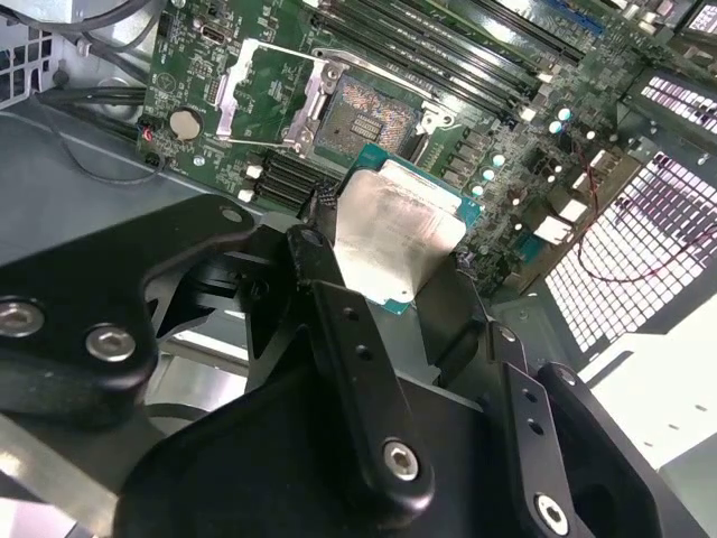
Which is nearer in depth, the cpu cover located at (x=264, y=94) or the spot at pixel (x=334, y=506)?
The spot at pixel (x=334, y=506).
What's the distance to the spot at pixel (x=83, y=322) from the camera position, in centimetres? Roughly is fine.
Approximately 6 centimetres.
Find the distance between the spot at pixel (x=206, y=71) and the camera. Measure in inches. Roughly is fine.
Approximately 11 inches.
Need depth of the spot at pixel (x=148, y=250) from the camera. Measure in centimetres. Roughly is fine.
Approximately 8 centimetres.
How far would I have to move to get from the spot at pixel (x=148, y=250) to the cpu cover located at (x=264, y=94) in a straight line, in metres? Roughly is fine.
Approximately 0.24 metres.
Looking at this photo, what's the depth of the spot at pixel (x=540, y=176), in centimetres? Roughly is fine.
Approximately 32 centimetres.
